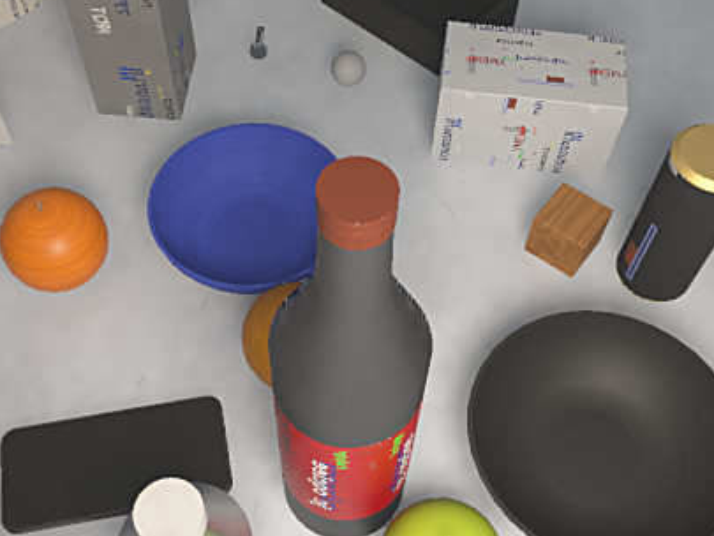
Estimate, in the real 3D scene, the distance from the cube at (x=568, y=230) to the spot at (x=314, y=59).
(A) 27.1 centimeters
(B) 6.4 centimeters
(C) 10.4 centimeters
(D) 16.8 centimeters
A

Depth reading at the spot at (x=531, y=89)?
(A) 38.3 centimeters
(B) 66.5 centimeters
B

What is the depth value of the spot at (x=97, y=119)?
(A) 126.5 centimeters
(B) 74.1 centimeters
B

